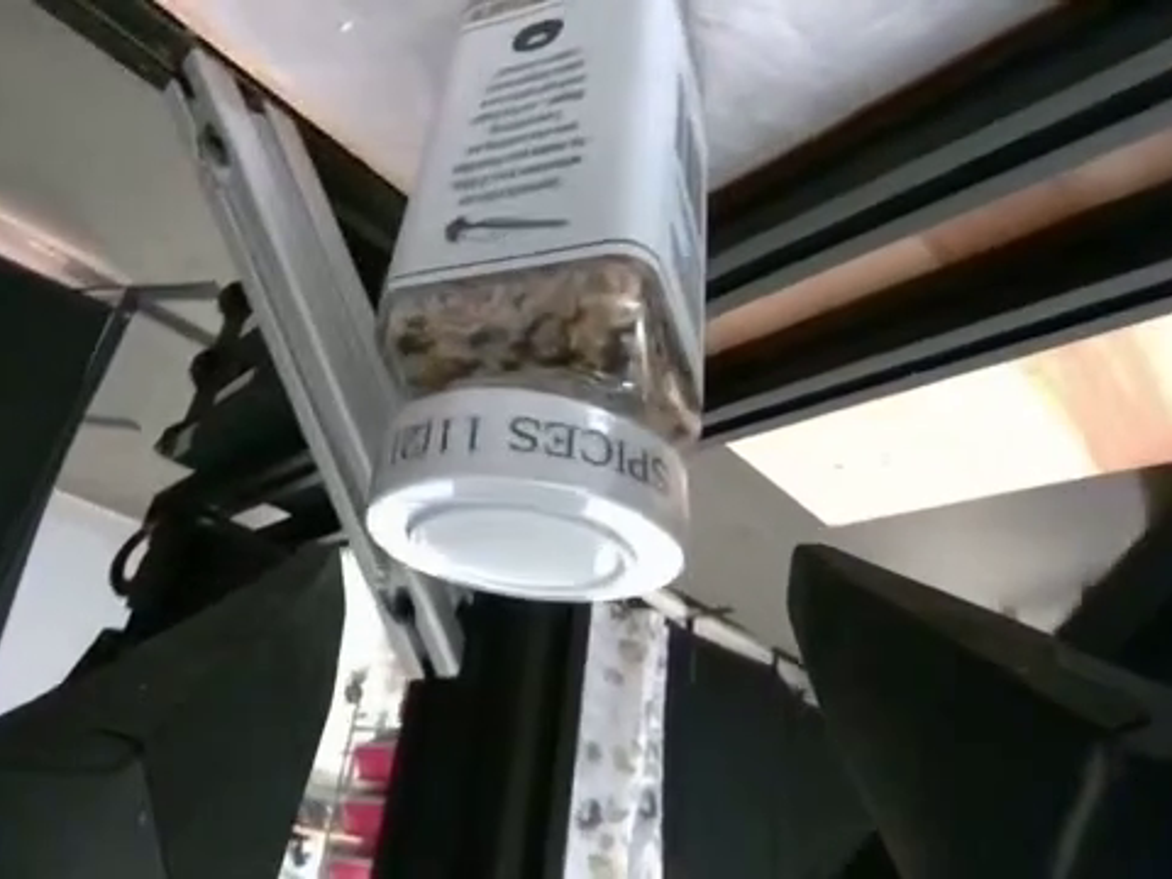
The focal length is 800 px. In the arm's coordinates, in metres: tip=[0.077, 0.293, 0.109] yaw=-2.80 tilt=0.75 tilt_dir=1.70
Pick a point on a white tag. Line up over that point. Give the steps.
White tag: pixel (565, 147)
Going straight down, the gripper lands at: (576, 548)
Gap right in the image: about -0.012 m
Gap up in the image: about 0.018 m
Image right, in the arm's axes = (cos(yaw), sin(yaw)) = (cos(-2.80), sin(-2.80)) = (-0.942, -0.335)
Image up, in the arm's axes = (-sin(yaw), cos(yaw)) = (0.335, -0.942)
Move = gap right * image right + gap up * image up = -0.012 * (-0.942, -0.335) + 0.018 * (0.335, -0.942) = (0.017, -0.013) m
Target = tip + move = (0.077, 0.293) + (0.017, -0.013) = (0.094, 0.280) m
Length of the move = sqrt(0.017^2 + (-0.013)^2) = 0.021 m
Lined up before the move (within 0.02 m)? 0.021 >= 0.02, so no
